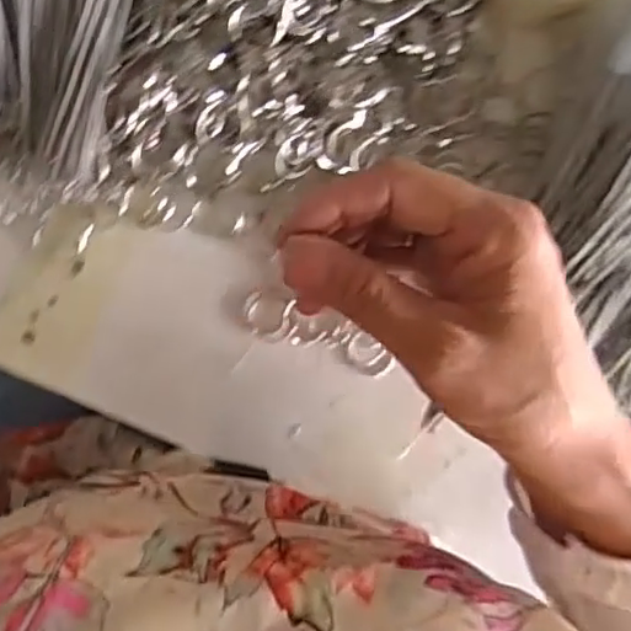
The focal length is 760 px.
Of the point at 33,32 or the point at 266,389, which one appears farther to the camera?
the point at 266,389

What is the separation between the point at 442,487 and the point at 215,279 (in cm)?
15.6

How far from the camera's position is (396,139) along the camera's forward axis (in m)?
0.390

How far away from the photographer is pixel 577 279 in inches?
15.52

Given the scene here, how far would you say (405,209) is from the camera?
0.242 metres

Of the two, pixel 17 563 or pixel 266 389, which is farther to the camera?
pixel 266 389

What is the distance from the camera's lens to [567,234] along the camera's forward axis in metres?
0.390

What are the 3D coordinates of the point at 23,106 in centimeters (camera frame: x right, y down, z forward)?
(-13.7, -9.8, 33.6)

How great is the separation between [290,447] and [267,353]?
4.8 cm

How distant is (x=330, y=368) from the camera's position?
0.403 meters

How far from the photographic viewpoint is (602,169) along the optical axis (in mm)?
375

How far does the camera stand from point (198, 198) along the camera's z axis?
375mm

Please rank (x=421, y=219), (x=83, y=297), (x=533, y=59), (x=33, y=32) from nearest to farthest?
(x=421, y=219)
(x=33, y=32)
(x=83, y=297)
(x=533, y=59)

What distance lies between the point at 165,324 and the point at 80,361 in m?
0.046

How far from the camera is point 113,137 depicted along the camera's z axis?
34.7cm

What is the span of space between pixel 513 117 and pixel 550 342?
0.206 m

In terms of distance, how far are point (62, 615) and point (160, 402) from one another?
157 millimetres

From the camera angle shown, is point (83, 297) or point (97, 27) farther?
point (83, 297)

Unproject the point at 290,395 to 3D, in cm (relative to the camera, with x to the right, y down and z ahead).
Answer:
(-1.4, 3.9, 40.1)

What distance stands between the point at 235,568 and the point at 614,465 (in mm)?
124

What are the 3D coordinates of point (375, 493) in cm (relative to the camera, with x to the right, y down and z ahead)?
(2.8, 8.8, 41.8)

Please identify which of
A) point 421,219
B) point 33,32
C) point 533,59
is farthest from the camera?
point 533,59

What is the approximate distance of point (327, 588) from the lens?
26.6 cm
